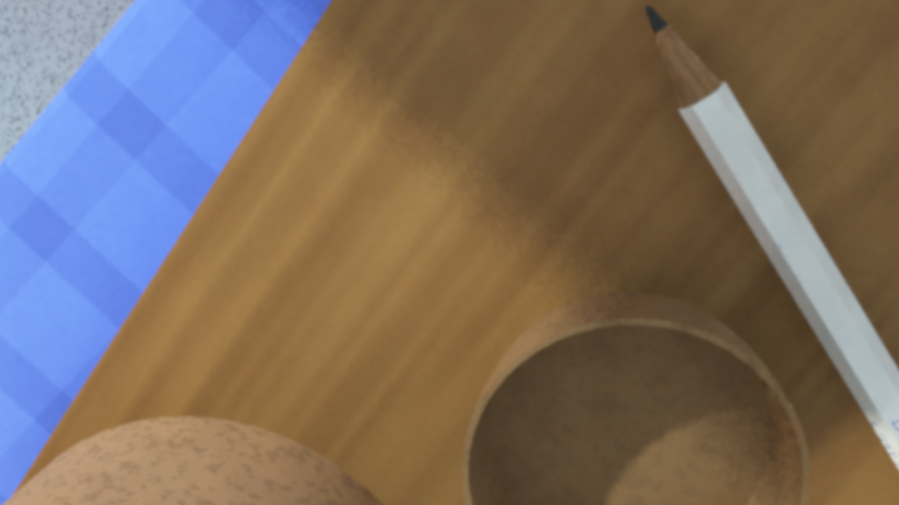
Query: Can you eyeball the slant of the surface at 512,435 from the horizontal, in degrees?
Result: 0
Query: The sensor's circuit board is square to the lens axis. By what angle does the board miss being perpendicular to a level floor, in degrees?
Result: 72
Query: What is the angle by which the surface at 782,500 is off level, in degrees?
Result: 85
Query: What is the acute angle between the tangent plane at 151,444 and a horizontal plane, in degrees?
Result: 88
